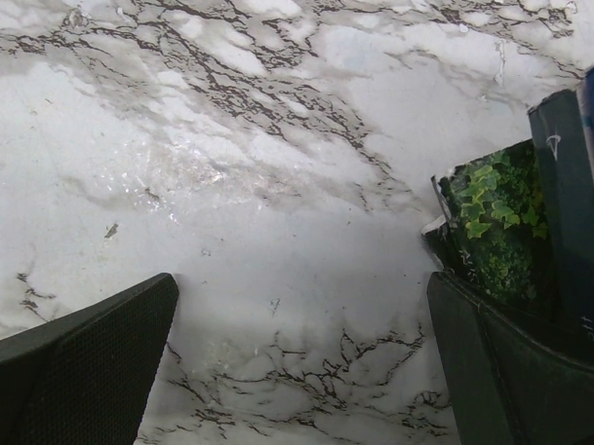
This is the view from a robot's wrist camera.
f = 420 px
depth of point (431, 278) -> Maybe 0.144 m.
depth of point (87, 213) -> Maybe 0.157 m.
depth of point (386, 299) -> Maybe 0.155 m.
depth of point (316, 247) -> Maybe 0.156 m.
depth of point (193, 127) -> Maybe 0.157 m.
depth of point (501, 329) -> Maybe 0.089 m.
